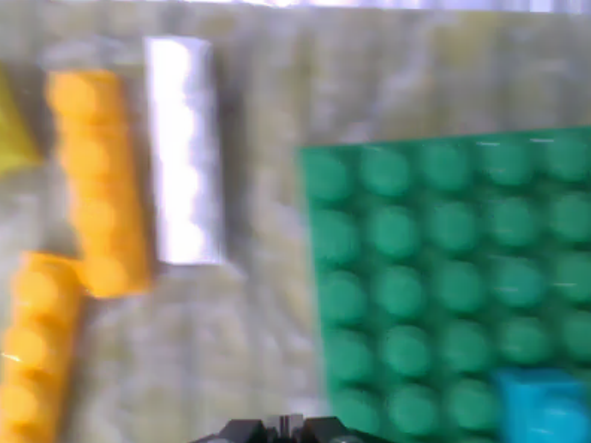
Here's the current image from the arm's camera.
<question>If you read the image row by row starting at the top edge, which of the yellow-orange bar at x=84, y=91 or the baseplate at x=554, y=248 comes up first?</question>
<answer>the yellow-orange bar</answer>
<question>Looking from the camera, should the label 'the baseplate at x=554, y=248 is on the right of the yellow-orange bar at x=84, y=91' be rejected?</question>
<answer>no</answer>
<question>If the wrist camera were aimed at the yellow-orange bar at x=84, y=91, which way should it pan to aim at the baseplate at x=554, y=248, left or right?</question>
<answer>right</answer>
